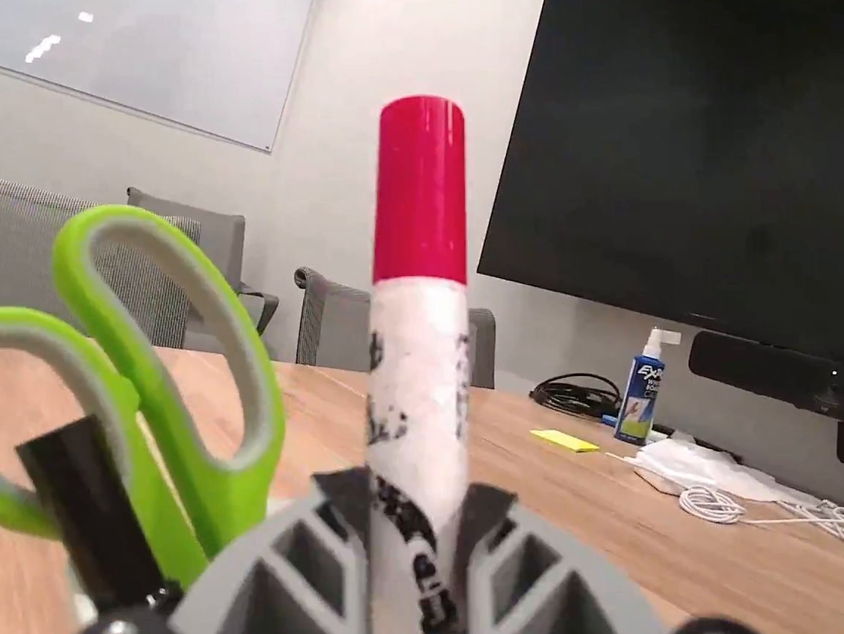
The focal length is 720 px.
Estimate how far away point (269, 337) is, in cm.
254.2
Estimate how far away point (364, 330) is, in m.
1.207
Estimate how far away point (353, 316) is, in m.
1.192
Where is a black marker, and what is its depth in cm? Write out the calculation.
Position in the image: (88, 513)
Edges: (63, 543), (133, 509)
Apparent span = √((133 − 63)² + (543 − 509)²) = 78 px
Physical span ≈ 1.4 cm
Depth = focal length × physical span / apparent span = 720 × 1.4 / 78 = 12.9 cm
